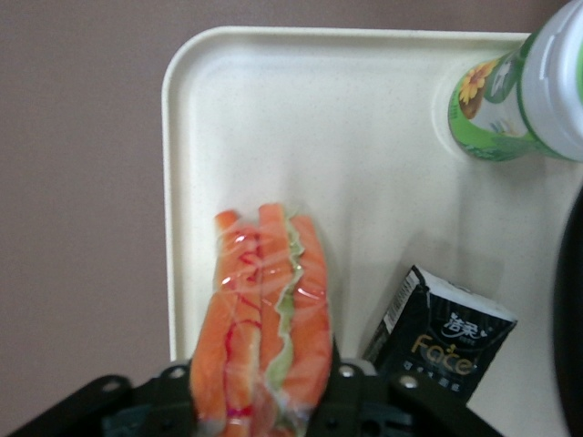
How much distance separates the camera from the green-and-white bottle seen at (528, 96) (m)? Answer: 0.11 m from the camera.
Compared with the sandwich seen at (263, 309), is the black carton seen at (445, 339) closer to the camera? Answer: No.
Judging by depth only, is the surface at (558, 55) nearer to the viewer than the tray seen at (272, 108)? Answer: Yes.
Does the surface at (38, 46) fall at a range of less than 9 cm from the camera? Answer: No.
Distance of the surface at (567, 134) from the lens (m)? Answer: The depth is 0.11 m.
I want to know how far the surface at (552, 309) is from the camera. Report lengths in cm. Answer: 20 cm or so.
